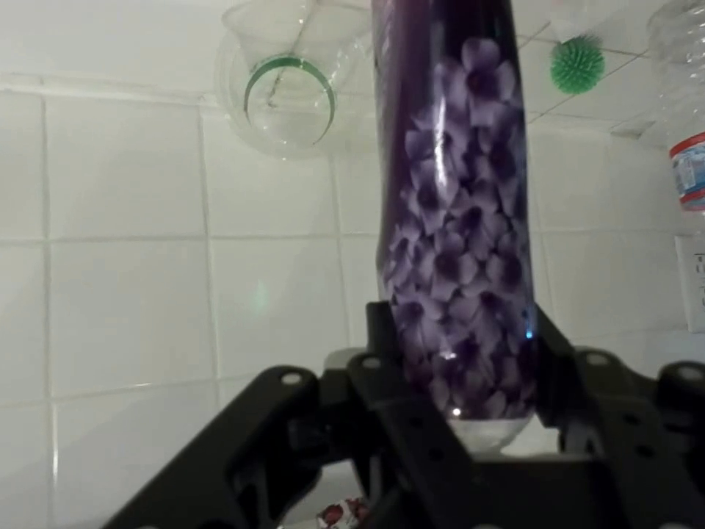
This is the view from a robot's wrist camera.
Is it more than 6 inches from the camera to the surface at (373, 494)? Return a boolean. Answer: False
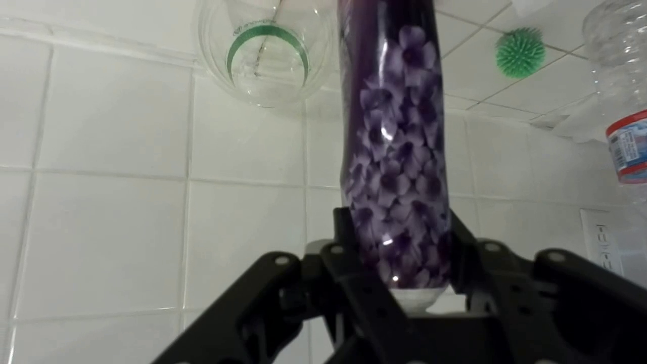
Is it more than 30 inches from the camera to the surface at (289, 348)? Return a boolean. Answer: False
